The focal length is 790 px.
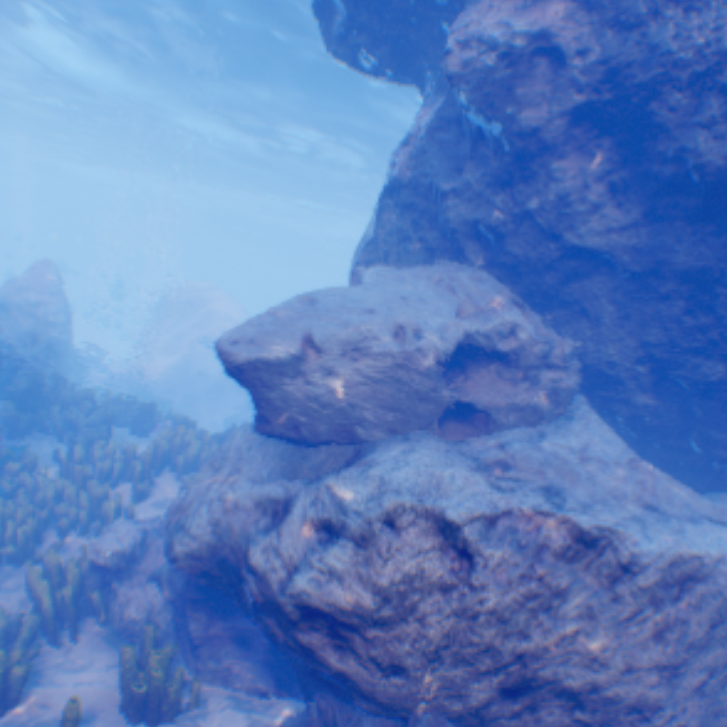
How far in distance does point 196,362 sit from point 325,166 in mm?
15539

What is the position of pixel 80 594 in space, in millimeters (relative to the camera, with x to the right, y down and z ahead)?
(-3431, 2842, 9974)

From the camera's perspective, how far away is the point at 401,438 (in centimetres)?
829

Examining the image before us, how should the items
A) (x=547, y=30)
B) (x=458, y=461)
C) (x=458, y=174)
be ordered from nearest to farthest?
(x=458, y=461), (x=547, y=30), (x=458, y=174)

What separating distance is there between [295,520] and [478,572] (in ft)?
5.59

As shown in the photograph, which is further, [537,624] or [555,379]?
[555,379]

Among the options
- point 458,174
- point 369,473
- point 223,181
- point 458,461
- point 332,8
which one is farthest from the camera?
point 223,181

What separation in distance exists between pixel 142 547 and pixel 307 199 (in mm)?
40871

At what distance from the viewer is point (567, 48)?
8305 millimetres

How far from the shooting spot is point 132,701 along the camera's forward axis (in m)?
8.10

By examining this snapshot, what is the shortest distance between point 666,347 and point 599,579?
3749 millimetres

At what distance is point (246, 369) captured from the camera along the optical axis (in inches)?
327

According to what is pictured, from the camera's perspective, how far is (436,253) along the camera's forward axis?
1039cm

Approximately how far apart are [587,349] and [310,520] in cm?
468

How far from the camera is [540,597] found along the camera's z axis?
6407 mm

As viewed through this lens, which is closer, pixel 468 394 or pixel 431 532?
pixel 431 532

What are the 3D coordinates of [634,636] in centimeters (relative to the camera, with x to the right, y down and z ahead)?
(232, 232, 656)

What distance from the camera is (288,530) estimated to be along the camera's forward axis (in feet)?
23.0

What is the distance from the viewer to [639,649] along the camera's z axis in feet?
21.6

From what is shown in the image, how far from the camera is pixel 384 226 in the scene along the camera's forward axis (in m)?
11.0

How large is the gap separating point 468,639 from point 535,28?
6202mm

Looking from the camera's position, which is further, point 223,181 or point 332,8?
point 223,181

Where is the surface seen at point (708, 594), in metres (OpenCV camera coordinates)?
(3.10, 2.07, 6.87)
